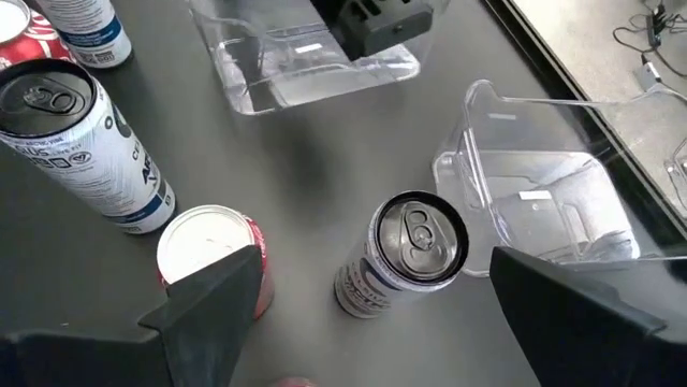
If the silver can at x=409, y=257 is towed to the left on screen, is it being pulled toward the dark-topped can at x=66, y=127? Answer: yes
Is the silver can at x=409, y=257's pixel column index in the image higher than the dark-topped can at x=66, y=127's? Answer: yes
